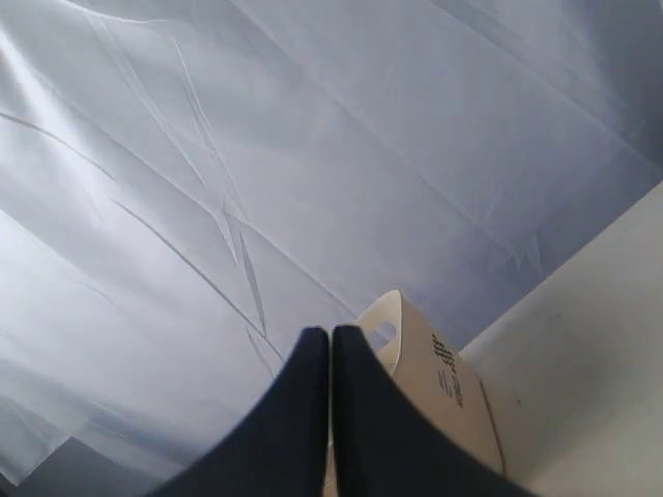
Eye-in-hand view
Is the surface at 653,327 farther from the camera than the surface at 600,117?
A) No
B) Yes

A

distance from camera to the surface at 239,156?
A) 24.3 cm
B) 43.9 cm
C) 79.3 cm

C

Work out which of the surface at 565,52 and the surface at 32,460 is closer to the camera.
A) the surface at 565,52
B) the surface at 32,460

A

